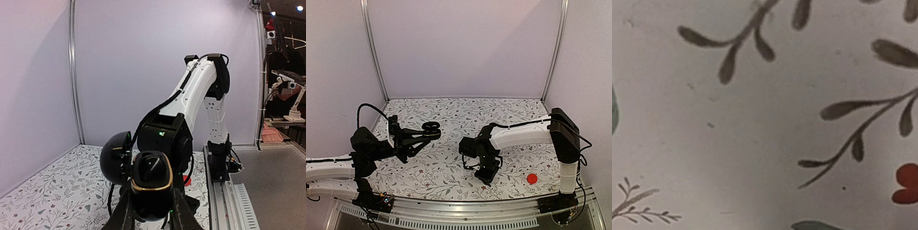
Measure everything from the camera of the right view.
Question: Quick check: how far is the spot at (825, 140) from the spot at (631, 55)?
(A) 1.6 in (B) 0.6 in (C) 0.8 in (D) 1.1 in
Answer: A

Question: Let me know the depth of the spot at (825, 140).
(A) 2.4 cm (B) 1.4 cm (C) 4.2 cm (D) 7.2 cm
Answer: D

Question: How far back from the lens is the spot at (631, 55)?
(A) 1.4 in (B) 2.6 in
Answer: B

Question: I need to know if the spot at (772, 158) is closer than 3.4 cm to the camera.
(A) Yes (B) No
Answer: B

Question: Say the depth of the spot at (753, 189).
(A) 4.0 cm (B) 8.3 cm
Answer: B

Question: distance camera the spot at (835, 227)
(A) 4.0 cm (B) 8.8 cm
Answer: B

